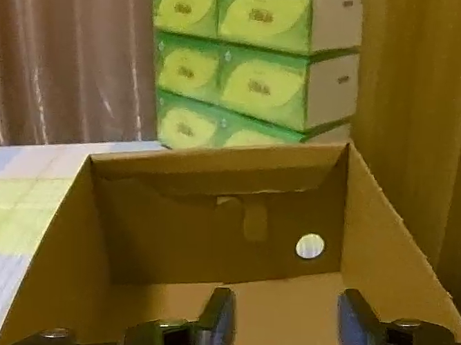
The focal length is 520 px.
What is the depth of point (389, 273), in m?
0.321
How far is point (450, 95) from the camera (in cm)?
75.7
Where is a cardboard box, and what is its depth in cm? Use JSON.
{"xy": [288, 90], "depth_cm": 52.6}
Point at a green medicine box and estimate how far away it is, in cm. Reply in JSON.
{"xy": [285, 10], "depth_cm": 49.7}
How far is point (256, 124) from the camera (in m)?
0.573
